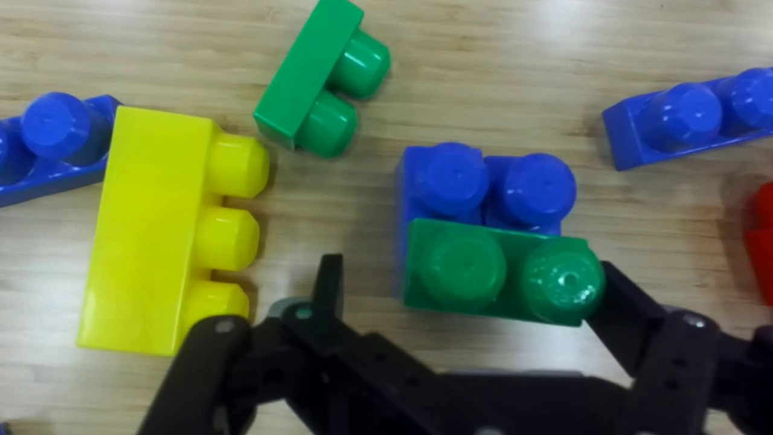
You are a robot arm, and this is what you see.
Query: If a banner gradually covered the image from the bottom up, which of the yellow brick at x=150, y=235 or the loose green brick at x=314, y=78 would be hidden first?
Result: the yellow brick
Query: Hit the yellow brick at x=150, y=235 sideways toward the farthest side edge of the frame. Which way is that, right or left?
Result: right
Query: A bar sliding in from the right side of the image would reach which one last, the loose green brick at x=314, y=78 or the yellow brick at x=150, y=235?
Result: the yellow brick
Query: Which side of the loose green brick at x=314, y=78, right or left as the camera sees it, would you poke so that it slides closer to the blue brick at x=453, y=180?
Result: left
